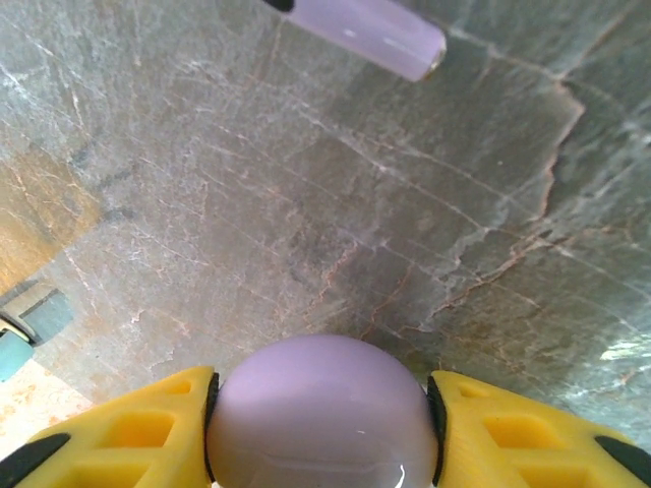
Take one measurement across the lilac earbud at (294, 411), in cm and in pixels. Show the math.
Physical span: about 4.2 cm
Edges: (214, 411), (428, 411)
Span in the image = 428 - 214 = 214 px
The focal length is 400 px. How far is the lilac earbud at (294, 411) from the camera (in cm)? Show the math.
Distance = focal length * physical span / span in the image = 400 * 4.2 / 214 = 7.9 cm
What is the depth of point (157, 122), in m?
0.078
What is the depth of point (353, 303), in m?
0.089
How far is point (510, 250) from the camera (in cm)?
6.1
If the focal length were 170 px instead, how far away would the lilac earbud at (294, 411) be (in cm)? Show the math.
Distance = focal length * physical span / span in the image = 170 * 4.2 / 214 = 3.3 cm
